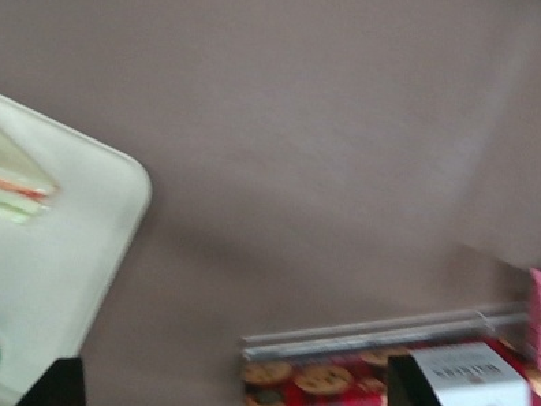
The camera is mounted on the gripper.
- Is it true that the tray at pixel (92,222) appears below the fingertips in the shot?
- No
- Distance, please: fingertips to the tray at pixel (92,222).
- Around 14.5 in
